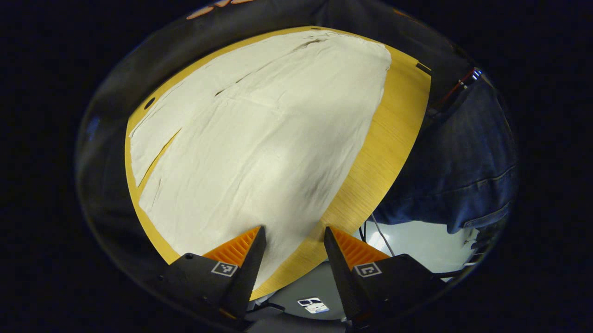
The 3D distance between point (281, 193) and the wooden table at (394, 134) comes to 17.7 cm.
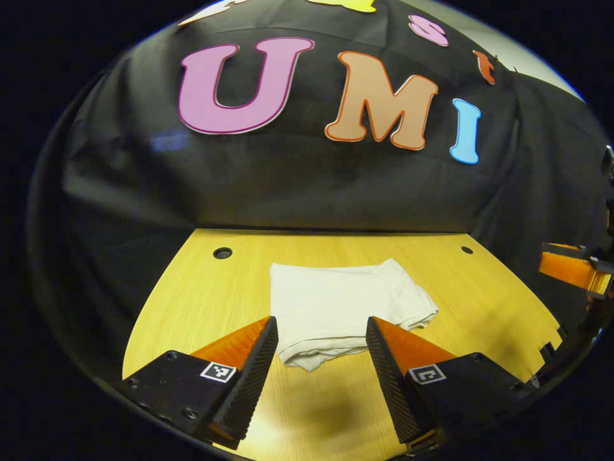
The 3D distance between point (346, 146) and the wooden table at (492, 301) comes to 66.6 cm.
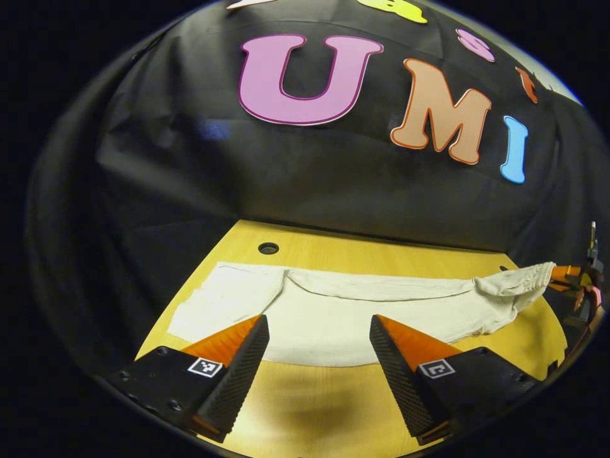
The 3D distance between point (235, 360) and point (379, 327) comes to 9.1 cm.
